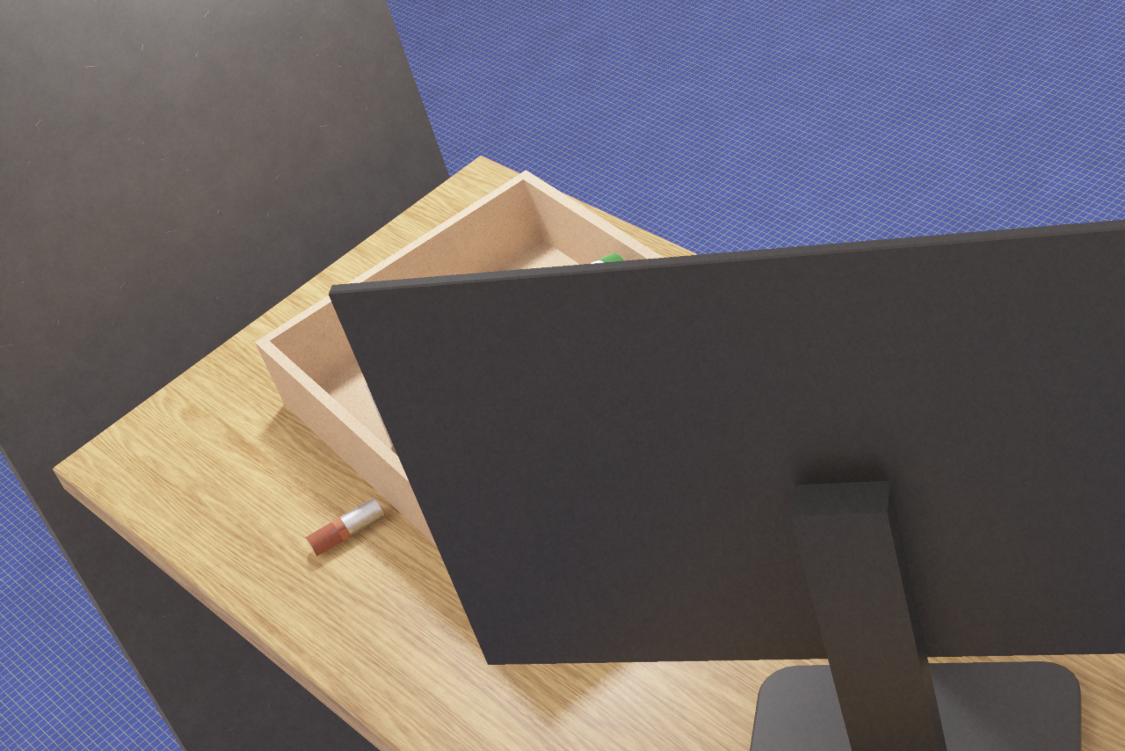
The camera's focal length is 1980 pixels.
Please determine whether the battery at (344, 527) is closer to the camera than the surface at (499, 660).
no
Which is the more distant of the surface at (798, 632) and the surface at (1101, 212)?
surface at (1101, 212)
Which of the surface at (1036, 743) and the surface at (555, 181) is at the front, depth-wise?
surface at (1036, 743)
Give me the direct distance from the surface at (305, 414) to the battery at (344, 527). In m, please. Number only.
0.15
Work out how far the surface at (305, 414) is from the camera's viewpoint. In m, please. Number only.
1.73
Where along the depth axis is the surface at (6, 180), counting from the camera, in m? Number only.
1.78
